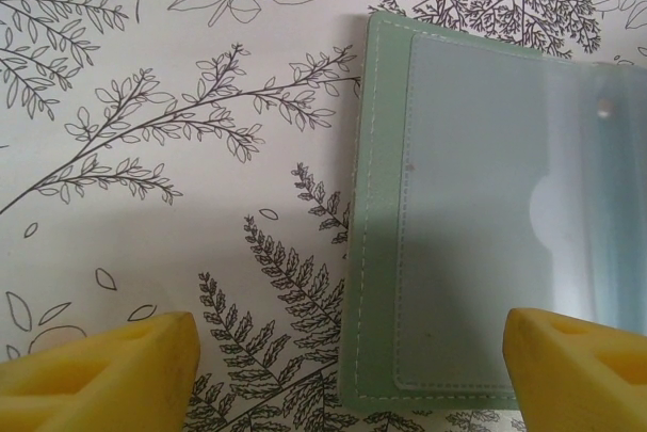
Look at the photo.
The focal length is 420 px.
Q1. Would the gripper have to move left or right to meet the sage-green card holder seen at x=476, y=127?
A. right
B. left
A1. A

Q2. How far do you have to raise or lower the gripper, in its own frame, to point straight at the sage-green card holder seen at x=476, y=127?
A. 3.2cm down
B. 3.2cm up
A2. B

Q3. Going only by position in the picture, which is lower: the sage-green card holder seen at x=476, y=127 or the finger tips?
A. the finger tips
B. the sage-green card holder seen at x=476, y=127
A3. A

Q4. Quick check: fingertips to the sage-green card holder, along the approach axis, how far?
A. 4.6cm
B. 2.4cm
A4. A

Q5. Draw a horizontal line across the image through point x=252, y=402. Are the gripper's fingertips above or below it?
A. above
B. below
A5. A

